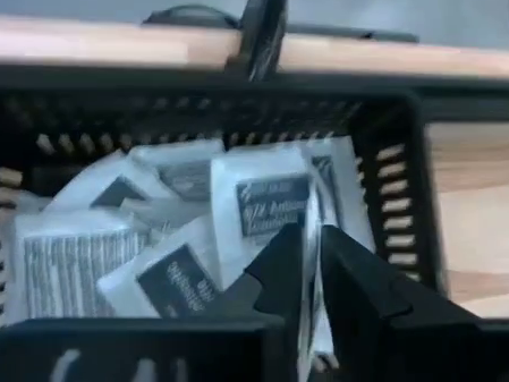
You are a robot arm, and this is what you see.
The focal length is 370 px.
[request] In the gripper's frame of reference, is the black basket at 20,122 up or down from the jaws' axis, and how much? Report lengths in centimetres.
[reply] Up by 3.1 centimetres
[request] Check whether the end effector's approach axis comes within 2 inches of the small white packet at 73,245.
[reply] No
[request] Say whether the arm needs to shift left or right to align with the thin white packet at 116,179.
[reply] Left
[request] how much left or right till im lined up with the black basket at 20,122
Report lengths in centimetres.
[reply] Left by 10.1 centimetres
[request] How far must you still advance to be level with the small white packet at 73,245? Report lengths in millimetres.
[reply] 18 millimetres
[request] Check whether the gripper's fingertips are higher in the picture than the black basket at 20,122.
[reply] No
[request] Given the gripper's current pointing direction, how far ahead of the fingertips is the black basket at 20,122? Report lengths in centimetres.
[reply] 3.0 centimetres
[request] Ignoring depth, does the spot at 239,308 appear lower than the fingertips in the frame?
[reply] Yes
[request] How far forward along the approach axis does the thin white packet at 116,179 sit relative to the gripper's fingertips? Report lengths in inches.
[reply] 1.4 inches
